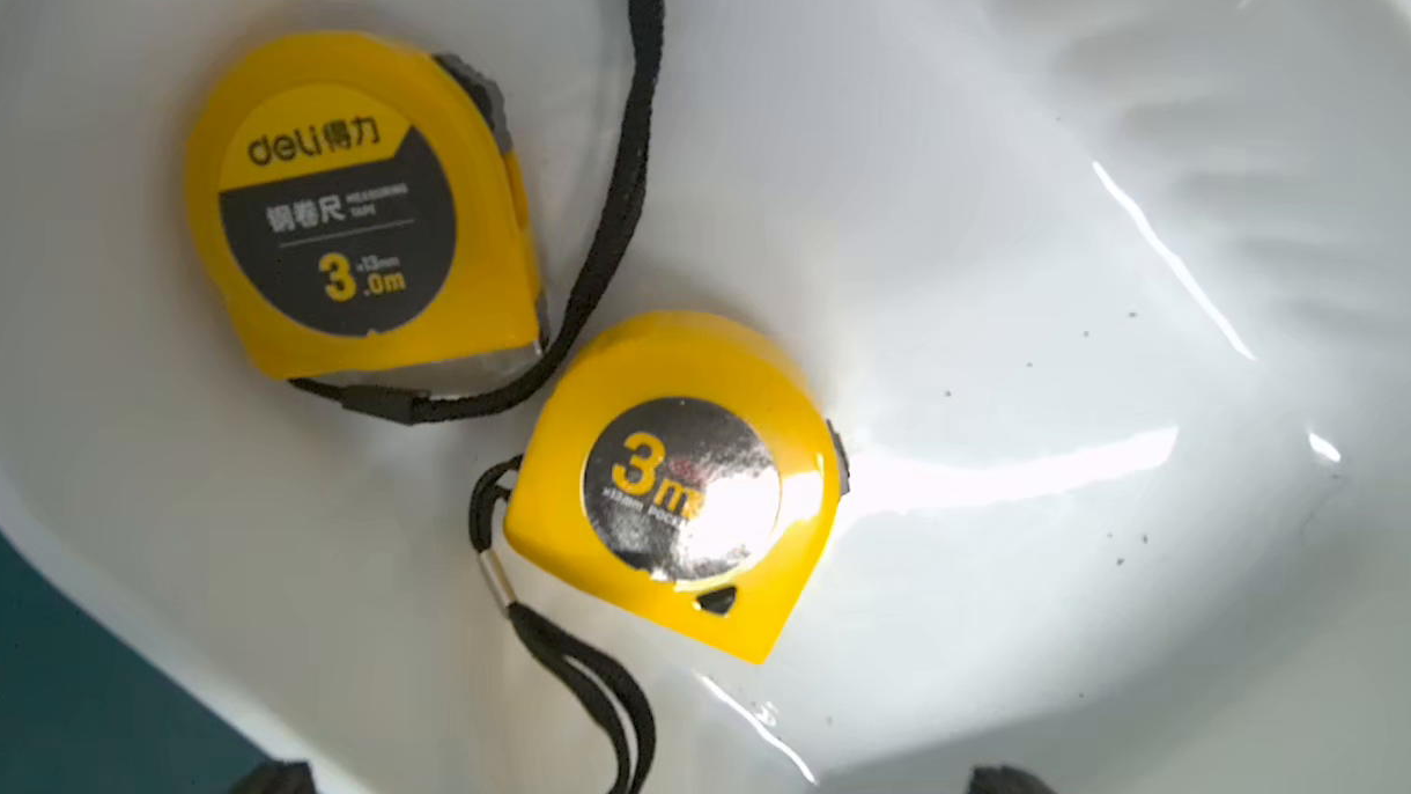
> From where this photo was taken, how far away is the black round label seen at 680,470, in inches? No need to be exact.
5
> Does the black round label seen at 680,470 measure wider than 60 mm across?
no
